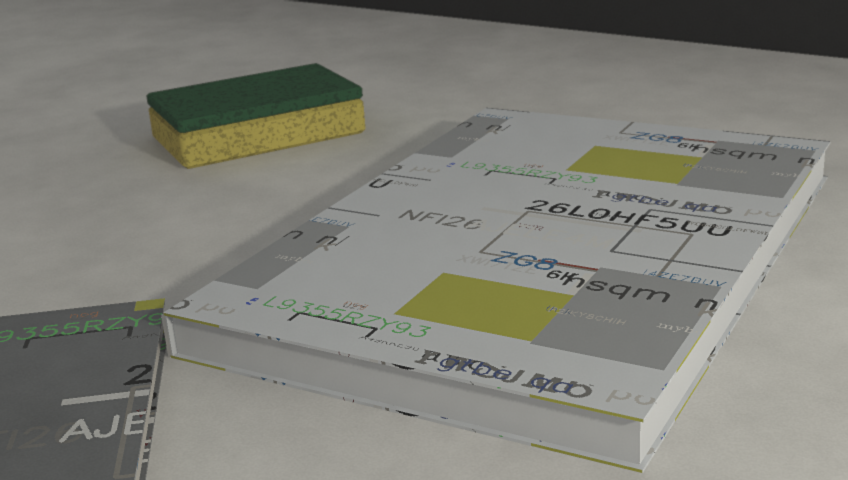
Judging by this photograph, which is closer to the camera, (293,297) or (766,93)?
(293,297)

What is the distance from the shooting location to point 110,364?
1.143 ft

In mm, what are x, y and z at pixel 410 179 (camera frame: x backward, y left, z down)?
(-464, 5, -24)

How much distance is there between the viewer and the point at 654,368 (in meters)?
0.32

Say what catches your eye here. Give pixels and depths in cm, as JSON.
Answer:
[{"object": "sponge", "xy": [255, 114], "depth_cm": 54.7}]

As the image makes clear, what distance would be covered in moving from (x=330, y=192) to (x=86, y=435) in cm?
21.1

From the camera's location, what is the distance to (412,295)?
0.37m

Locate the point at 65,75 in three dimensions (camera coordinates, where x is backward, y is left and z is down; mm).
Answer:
(-725, 225, -103)

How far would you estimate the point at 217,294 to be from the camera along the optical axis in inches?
14.77

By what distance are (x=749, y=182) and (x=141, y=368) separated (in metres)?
0.24

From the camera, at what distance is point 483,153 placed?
48.8 cm

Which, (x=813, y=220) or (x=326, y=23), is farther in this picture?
(x=326, y=23)

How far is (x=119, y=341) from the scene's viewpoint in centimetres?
36.2

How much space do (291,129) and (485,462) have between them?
287 mm

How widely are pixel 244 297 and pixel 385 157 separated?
0.602 ft

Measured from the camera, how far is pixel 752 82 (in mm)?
619

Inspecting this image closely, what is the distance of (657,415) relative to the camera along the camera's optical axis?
308mm
